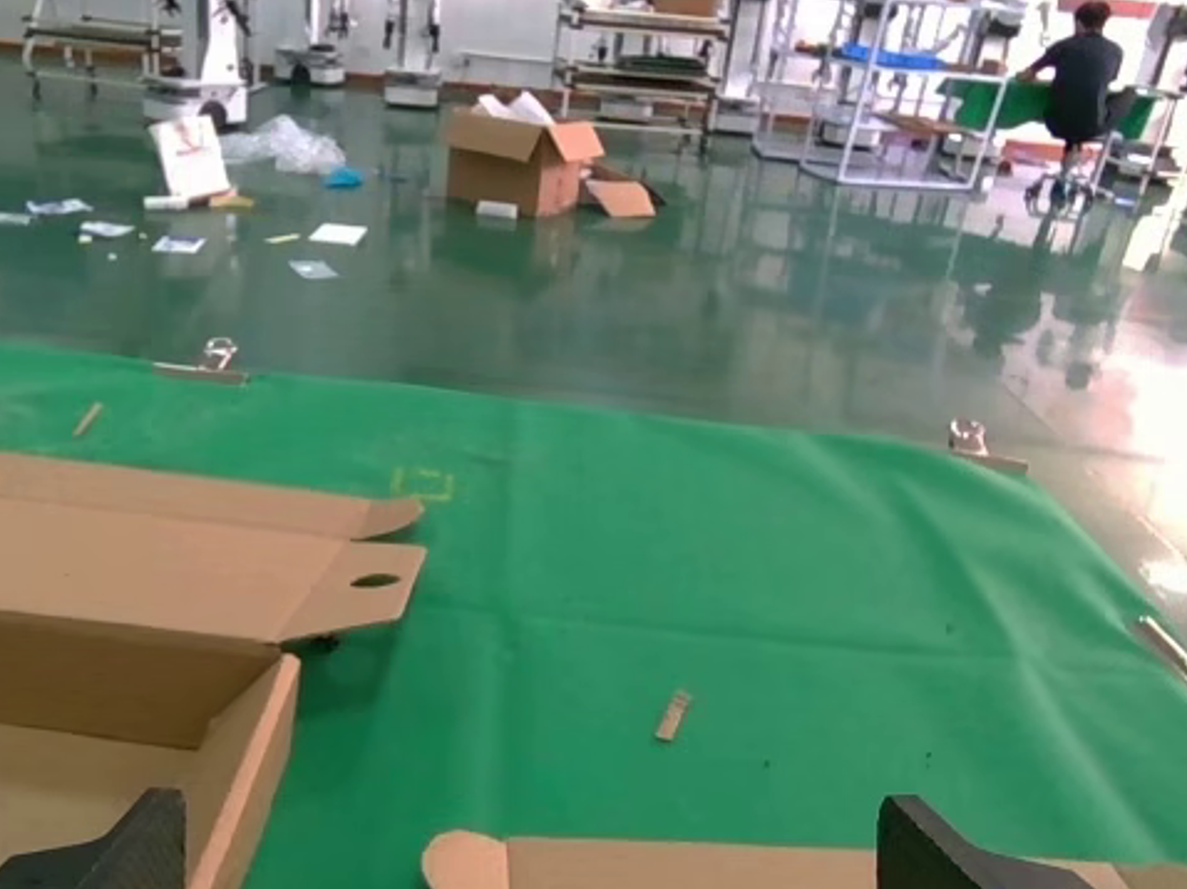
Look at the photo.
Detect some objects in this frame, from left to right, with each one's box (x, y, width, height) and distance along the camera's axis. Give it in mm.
clear plastic bag: [221, 114, 124, 60], 4751 mm
open brown cardboard box: [447, 109, 156, 107], 4045 mm
open brown cardboard box: [584, 164, 72, 55], 4387 mm

